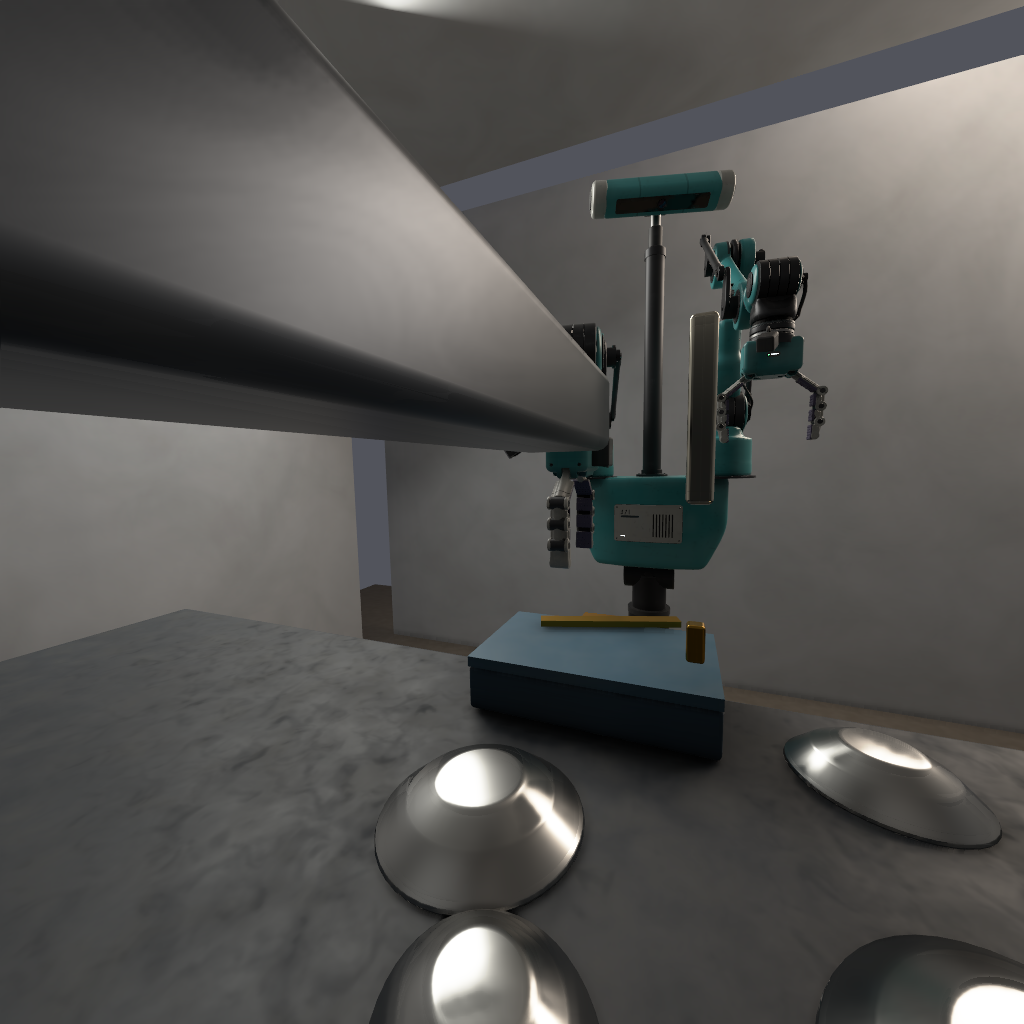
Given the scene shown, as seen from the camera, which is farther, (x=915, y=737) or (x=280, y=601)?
(x=280, y=601)

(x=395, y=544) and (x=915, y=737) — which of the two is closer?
(x=915, y=737)

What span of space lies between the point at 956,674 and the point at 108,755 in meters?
2.715

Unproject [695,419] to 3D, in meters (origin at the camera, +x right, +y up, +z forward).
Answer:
(0.097, 0.049, 0.223)

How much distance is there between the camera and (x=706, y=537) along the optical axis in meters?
1.116

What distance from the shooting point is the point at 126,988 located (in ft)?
0.738

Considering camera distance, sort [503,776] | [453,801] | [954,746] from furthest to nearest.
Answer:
1. [954,746]
2. [503,776]
3. [453,801]

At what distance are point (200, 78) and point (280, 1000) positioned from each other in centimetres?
35.4

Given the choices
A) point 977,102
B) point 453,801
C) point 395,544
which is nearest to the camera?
point 453,801

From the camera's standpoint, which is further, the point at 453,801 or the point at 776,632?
the point at 776,632

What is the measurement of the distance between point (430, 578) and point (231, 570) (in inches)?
45.57

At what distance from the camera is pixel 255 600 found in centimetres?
197.4

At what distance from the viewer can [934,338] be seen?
1.722 meters

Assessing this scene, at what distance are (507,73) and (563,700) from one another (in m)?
2.099

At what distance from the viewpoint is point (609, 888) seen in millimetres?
274

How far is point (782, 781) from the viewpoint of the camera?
36.3cm

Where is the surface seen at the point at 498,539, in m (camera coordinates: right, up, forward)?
(-0.081, -0.166, 2.553)

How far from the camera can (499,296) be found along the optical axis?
0.090m

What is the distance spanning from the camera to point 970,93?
5.292ft

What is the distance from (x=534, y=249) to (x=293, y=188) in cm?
265.3

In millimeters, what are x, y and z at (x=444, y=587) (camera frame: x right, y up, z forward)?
(-436, -488, 2733)

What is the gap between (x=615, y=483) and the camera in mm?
1176

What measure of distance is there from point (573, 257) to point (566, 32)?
2.872 ft
